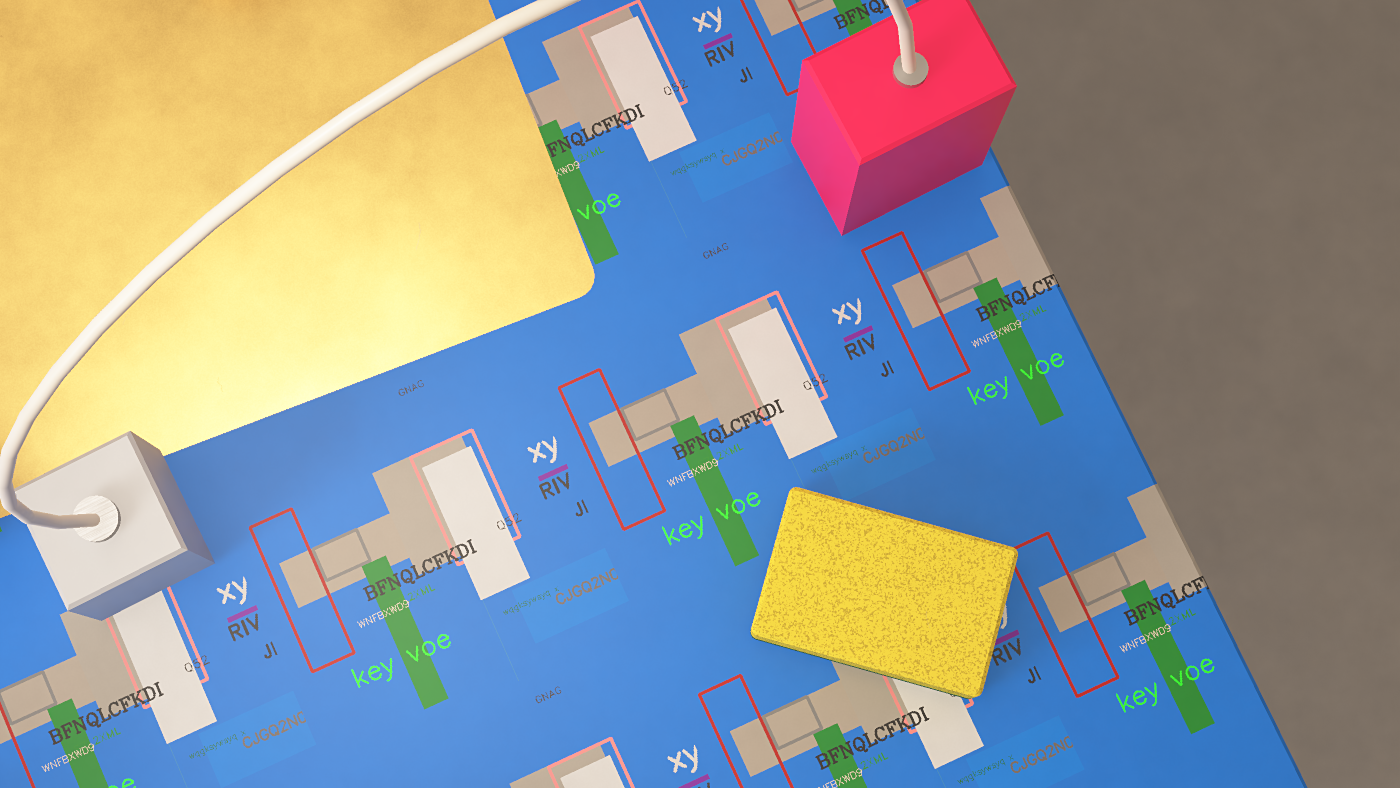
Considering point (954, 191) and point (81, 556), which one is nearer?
point (81, 556)

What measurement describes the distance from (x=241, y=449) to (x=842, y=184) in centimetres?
31.9

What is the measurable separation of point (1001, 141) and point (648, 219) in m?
0.985

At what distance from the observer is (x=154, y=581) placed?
3.777 ft

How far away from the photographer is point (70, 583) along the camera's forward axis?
1116 mm

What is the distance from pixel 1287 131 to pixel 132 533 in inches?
51.86

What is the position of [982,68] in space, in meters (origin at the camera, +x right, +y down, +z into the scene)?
(0.124, -0.143, 1.079)

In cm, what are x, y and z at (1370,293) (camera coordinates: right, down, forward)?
(57.9, -8.7, 212.3)

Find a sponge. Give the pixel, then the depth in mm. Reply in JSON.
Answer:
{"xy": [884, 593], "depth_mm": 1150}

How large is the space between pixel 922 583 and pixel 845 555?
0.038 m

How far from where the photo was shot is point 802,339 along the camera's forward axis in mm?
1203

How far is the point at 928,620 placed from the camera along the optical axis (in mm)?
1148

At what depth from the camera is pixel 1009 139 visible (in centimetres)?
214.6

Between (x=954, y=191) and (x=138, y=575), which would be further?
(x=954, y=191)

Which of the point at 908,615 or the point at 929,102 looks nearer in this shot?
the point at 929,102

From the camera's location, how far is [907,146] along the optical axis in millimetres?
1086

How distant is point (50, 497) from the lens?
1.122 m

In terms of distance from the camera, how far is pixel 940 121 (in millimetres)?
1077
